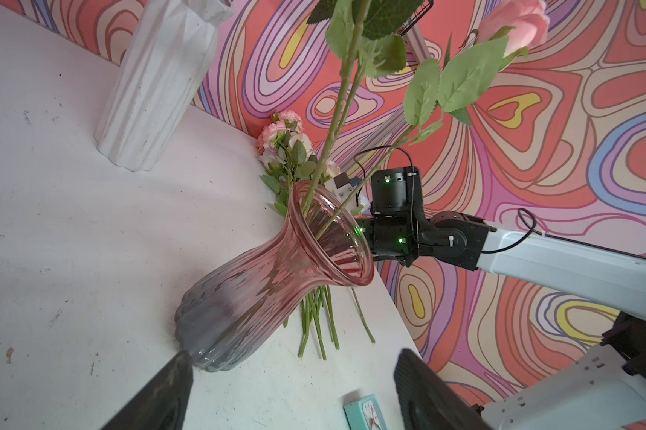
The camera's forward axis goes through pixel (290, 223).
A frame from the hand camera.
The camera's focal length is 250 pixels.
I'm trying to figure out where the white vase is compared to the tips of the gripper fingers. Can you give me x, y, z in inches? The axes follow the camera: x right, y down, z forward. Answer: (-5.3, -8.7, 7.0)
